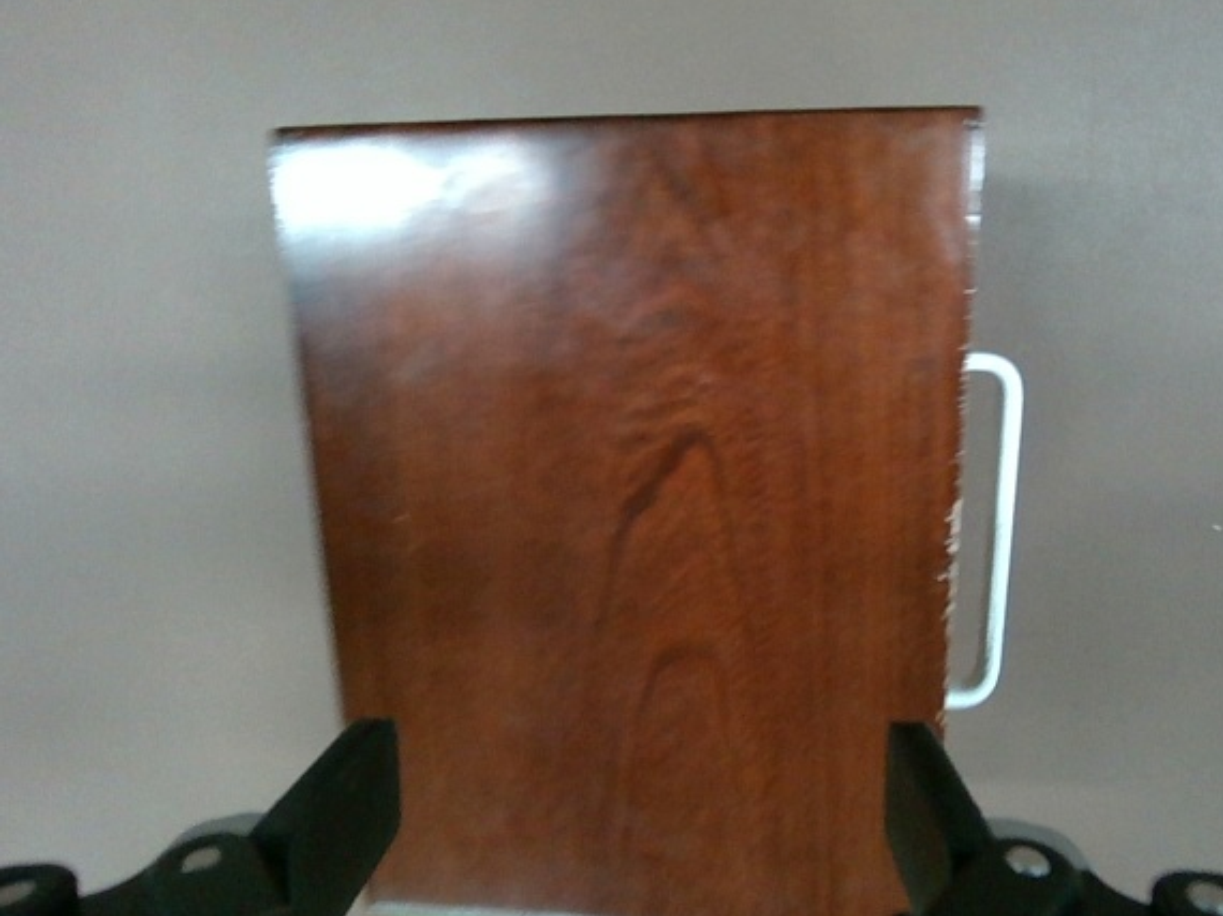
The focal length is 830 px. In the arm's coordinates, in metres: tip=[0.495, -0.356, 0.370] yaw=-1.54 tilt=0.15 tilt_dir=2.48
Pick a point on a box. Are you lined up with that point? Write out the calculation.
Box: at (644, 505)
Where the gripper would land: (706, 524)
Offset right in the picture ≈ -0.024 m
Offset up in the picture ≈ 0.008 m
Picture right, in the arm's axes = (cos(yaw), sin(yaw)) = (cos(-1.54), sin(-1.54)) = (0.031, -1.000)
Picture up, in the arm's axes = (-sin(yaw), cos(yaw)) = (1.000, 0.031)
Move = offset right × picture right + offset up × picture up = -0.024 × (0.031, -1.000) + 0.008 × (1.000, 0.031) = (0.007, 0.024) m
Target = tip + move = (0.495, -0.356) + (0.007, 0.024) = (0.502, -0.332) m
Distance to move = √(0.007² + 0.024²) = 0.025 m
Lined up (within 0.02 m)? 0.025 ≥ 0.02, so no
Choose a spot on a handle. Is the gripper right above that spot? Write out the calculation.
Handle: at (1005, 528)
Where the gripper would land: (706, 524)
Offset right in the picture ≈ 0.173 m
Offset up in the picture ≈ -0.065 m
Picture right, in the arm's axes = (cos(yaw), sin(yaw)) = (cos(-1.54), sin(-1.54)) = (0.031, -1.000)
Picture up, in the arm's axes = (-sin(yaw), cos(yaw)) = (1.000, 0.031)
Move = offset right × picture right + offset up × picture up = 0.173 × (0.031, -1.000) + (-0.065) × (1.000, 0.031) = (-0.060, -0.175) m
Target = tip + move = (0.495, -0.356) + (-0.060, -0.175) = (0.435, -0.531) m
Distance to move = √((-0.060)² + (-0.175)²) = 0.185 m
Lined up (within 0.02 m)? 0.185 ≥ 0.02, so no
